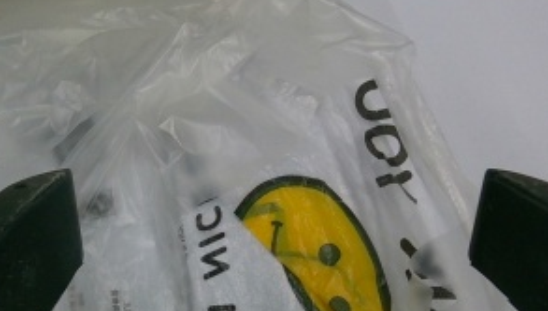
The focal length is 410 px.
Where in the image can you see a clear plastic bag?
(230,227)

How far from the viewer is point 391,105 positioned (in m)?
0.192

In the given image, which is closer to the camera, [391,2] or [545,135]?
[545,135]

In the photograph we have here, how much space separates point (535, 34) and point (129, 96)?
0.269 metres

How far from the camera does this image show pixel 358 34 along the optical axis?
18.2 cm

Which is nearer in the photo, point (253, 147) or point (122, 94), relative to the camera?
point (122, 94)

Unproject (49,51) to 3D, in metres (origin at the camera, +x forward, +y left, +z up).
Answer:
(0.173, 0.098, 0.045)

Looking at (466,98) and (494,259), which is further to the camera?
(466,98)

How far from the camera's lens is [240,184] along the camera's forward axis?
22.2 cm

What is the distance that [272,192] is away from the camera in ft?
0.732

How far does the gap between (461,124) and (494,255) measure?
0.188 m

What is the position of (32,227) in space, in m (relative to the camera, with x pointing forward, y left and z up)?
(0.068, 0.042, -0.013)

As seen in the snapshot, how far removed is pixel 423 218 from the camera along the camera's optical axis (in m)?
0.214

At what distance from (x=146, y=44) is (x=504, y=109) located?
0.218m

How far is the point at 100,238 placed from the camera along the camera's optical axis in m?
0.203

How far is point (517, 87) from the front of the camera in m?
0.270

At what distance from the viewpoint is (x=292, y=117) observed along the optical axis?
23.9 centimetres

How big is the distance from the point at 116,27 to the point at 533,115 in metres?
0.250
